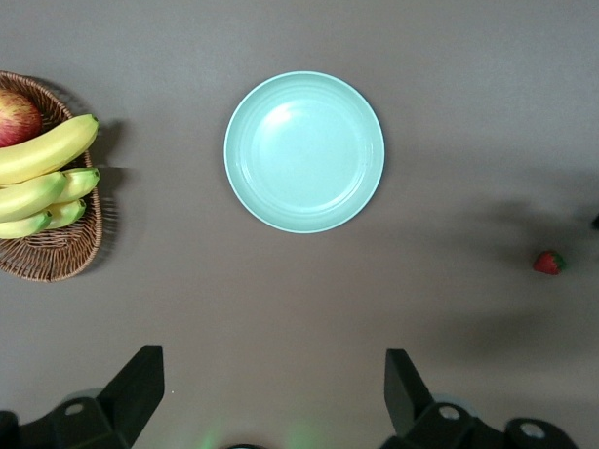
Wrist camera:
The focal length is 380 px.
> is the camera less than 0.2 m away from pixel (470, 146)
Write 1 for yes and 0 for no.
0
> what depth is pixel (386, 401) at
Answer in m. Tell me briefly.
The range from the camera to pixel (386, 401) is 0.144 m.
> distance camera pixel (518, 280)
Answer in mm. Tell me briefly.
The distance from the camera to pixel (518, 280) is 531 mm.
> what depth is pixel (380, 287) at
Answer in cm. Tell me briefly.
The z-distance from the camera to pixel (380, 287) is 54.5 cm.
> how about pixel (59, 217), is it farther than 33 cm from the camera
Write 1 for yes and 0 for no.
1
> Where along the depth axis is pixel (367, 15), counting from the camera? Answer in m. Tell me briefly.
Relative to the camera, pixel (367, 15) sits at a depth of 0.448 m.
